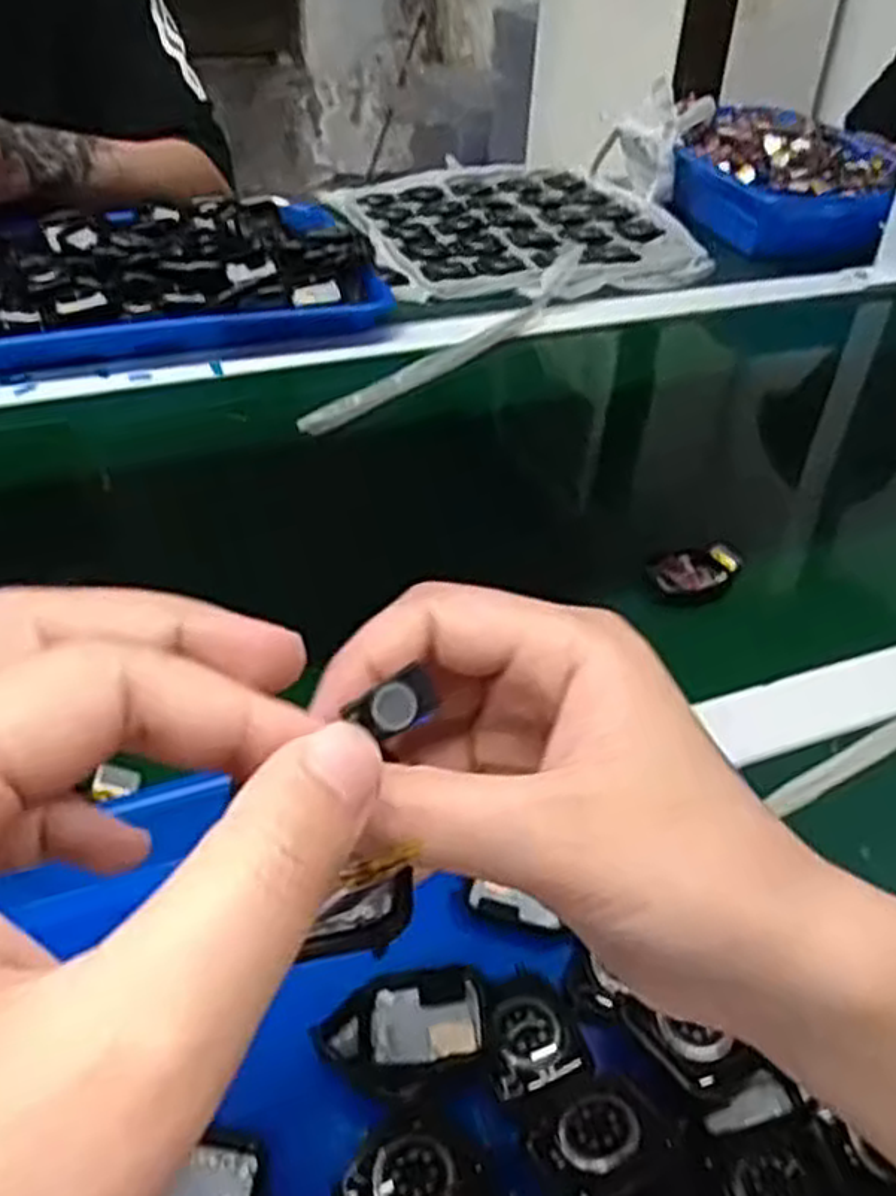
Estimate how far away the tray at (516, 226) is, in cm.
95.8
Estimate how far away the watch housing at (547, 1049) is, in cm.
34.4
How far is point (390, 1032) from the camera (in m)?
0.334
